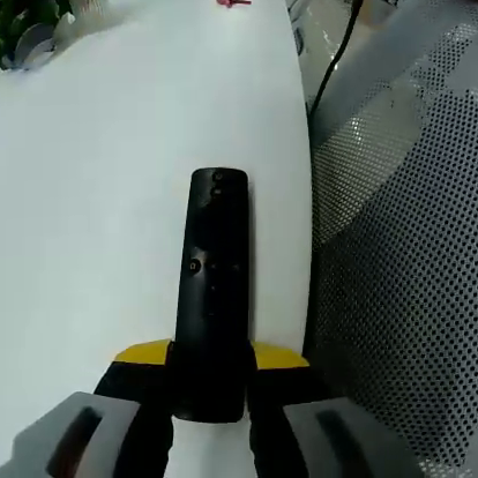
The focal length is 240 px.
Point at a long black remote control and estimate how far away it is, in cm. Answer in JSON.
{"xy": [211, 356], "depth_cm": 9.9}
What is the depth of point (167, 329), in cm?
12.7
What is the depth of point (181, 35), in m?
0.298
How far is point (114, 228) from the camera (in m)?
0.155
